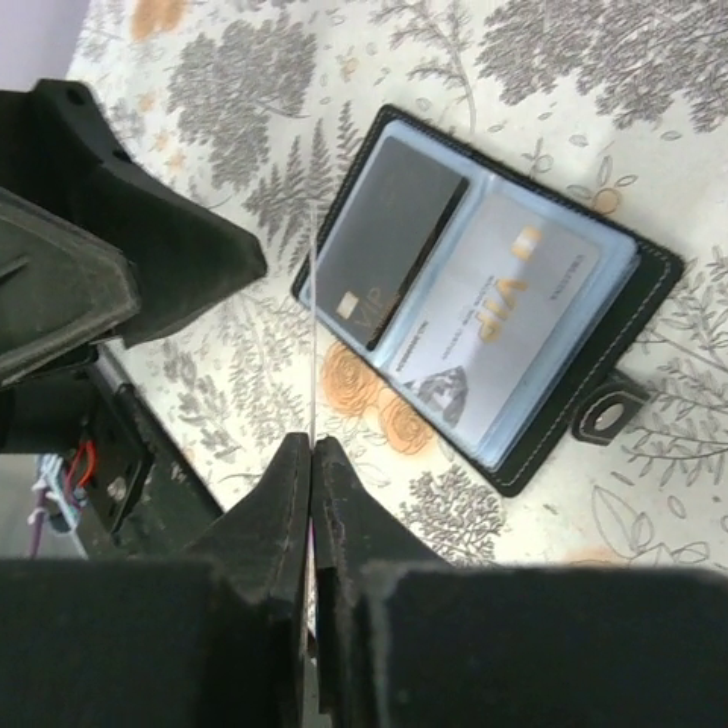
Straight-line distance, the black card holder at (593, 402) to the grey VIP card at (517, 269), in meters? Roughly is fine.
Straight line: 0.06m.
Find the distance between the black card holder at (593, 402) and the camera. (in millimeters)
About 228mm.
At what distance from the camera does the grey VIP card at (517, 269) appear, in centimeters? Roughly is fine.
The grey VIP card at (517, 269) sits about 25cm away.
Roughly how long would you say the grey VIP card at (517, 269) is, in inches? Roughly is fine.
I make the grey VIP card at (517, 269) about 3in.
